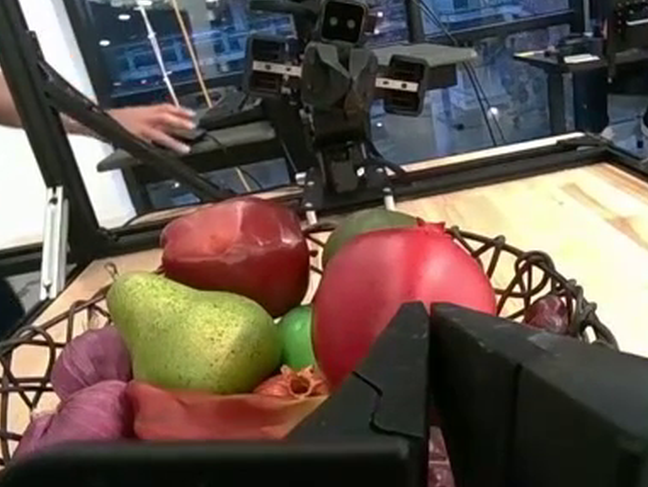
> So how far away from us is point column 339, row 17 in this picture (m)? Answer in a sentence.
The distance between the lens and point column 339, row 17 is 0.58 metres.
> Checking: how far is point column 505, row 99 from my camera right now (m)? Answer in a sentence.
Point column 505, row 99 appears at a camera distance of 3.53 metres.
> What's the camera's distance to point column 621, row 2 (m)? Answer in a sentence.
The estimated depth of point column 621, row 2 from the camera is 1.94 metres.
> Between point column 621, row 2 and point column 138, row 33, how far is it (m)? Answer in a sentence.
Measured in 3D, the distance from point column 138, row 33 to point column 621, row 2 is 2.77 metres.
